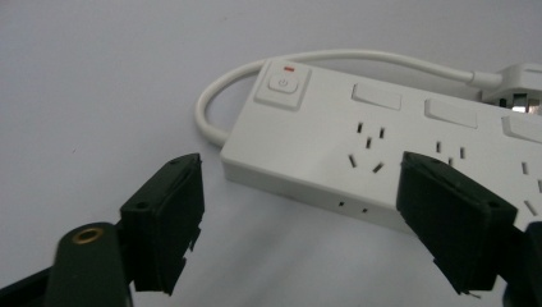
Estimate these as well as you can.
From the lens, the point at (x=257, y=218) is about 15.9 centimeters away.
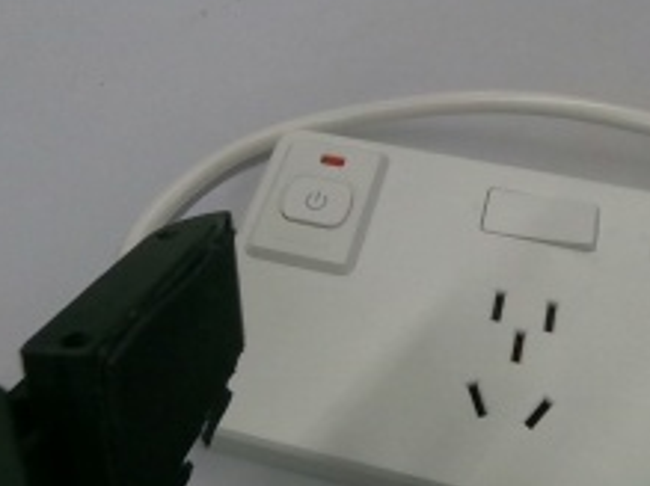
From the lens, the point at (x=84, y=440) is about 7.1 centimeters away.
